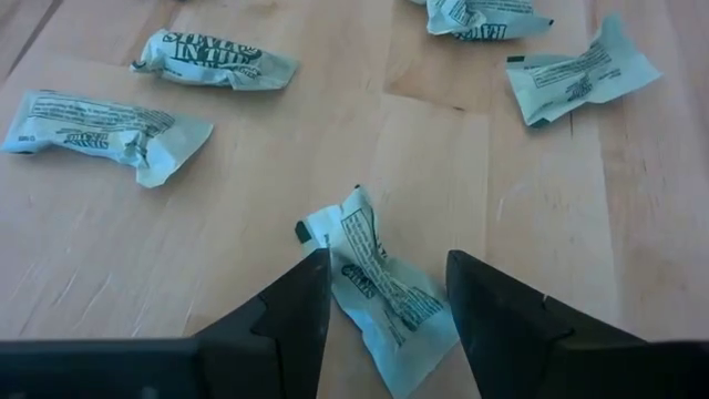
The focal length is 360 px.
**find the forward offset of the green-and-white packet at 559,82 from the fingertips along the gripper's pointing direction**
About 5.2 cm.

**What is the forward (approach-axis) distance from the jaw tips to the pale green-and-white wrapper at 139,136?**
About 1.5 cm.

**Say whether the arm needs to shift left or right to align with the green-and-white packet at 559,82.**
Right.

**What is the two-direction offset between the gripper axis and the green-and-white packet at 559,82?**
Right by 6.9 cm, up by 5.2 cm.

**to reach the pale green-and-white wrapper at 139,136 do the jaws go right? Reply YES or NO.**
NO.

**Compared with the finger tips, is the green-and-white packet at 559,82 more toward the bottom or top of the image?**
Top.

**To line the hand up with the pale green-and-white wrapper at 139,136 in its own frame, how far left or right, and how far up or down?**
Left by 7.9 cm, up by 3.7 cm.

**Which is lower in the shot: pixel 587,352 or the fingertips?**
Pixel 587,352.

